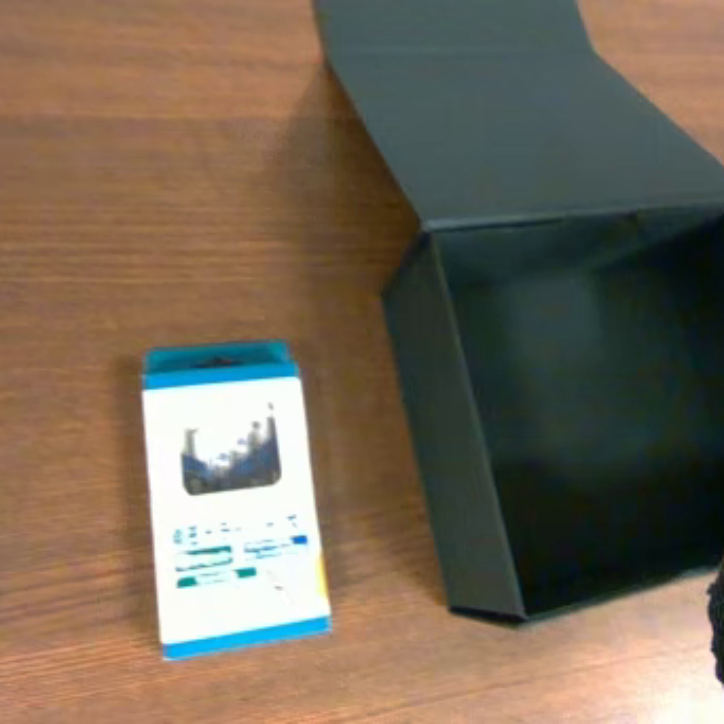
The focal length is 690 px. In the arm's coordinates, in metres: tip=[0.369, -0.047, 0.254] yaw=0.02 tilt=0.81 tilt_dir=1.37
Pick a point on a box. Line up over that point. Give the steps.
Box: at (623, 449)
Spot straight below the gripper: (250, 578)
Gap right in the image ~ 0.216 m
Gap up in the image ~ 0.075 m
Image right, in the arm's axes = (cos(yaw), sin(yaw)) = (cos(0.02), sin(0.02)) = (1.000, 0.020)
Image up, in the arm's axes = (-sin(yaw), cos(yaw)) = (-0.020, 1.000)
Move = gap right * image right + gap up * image up = 0.216 * (1.000, 0.020) + 0.075 * (-0.020, 1.000) = (0.214, 0.079) m
Goal = tip + move = (0.369, -0.047) + (0.214, 0.079) = (0.583, 0.032) m
Length of the move = sqrt(0.214**2 + 0.079**2) = 0.228 m
Lined up to begin with (within 0.02 m)? 0.228 >= 0.02, so no
